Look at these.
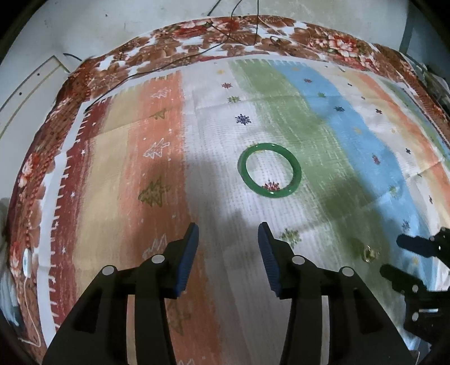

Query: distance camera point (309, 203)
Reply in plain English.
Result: From the viewpoint of this photo, point (309, 203) is 176 mm away.
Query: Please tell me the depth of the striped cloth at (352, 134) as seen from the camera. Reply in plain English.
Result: From the lens, the striped cloth at (352, 134) is about 223 mm away.
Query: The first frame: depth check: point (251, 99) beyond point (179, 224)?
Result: Yes.
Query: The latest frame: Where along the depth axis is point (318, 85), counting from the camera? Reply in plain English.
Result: The distance between the lens and point (318, 85) is 300 mm.
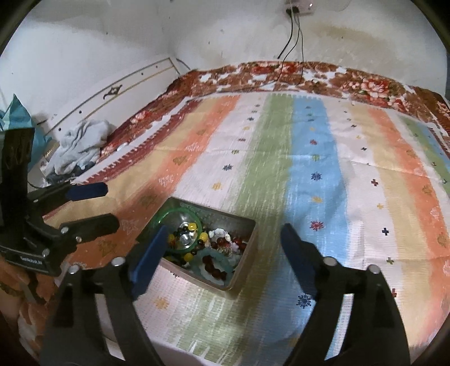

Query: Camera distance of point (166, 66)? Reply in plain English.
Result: The distance between the camera and point (166, 66) comes out to 1024 mm.
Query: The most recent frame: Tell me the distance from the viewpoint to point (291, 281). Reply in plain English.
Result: The distance between the lens and point (291, 281) is 188 mm.
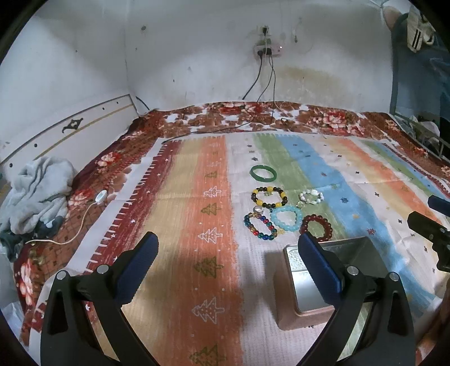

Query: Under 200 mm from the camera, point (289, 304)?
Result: Yes.
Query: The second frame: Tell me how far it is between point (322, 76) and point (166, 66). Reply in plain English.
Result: The actual distance between point (322, 76) and point (166, 66) is close to 1060 mm.
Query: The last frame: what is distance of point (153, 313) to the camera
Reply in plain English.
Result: In camera coordinates, point (153, 313) has a depth of 168 mm.
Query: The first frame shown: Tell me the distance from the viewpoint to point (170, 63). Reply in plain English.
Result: Relative to the camera, point (170, 63) sits at a depth of 372 mm.
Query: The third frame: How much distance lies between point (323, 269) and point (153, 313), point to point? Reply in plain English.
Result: As the crow flies, point (323, 269) to point (153, 313) is 220 mm.
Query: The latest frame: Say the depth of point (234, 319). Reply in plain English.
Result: Point (234, 319) lies at roughly 169 mm from the camera.
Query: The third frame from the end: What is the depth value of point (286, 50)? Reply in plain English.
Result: The range from the camera to point (286, 50) is 412 mm.
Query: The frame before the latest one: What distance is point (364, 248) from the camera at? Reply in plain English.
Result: The depth of point (364, 248) is 182 mm.
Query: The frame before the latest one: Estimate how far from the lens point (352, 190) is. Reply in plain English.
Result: Measured from the camera, point (352, 190) is 262 mm away.
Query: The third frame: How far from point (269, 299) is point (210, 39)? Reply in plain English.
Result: The distance separating point (210, 39) and point (269, 299) is roughly 1274 mm.
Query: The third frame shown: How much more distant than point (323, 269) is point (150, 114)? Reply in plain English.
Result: The camera's distance to point (150, 114) is greater than its distance to point (323, 269) by 906 mm.
